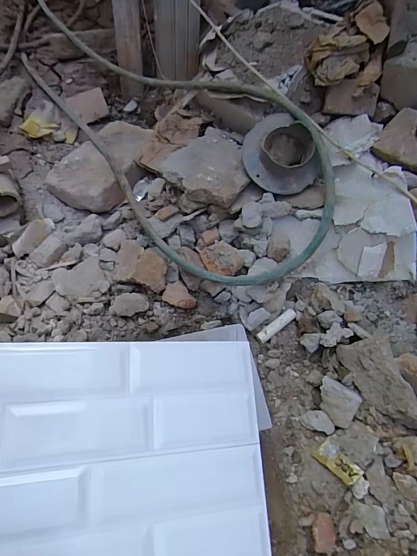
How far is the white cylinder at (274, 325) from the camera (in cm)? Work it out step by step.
Edges: (258, 340), (294, 310)
Physical span: about 9.5 cm
Apparent span = sqrt((294 - 258)^2 + (340 - 310)^2) = 47 px
Focal length: about 350 px
Distance = focal length * physical span / apparent span = 350 * 9.5 / 47 = 70.7 cm
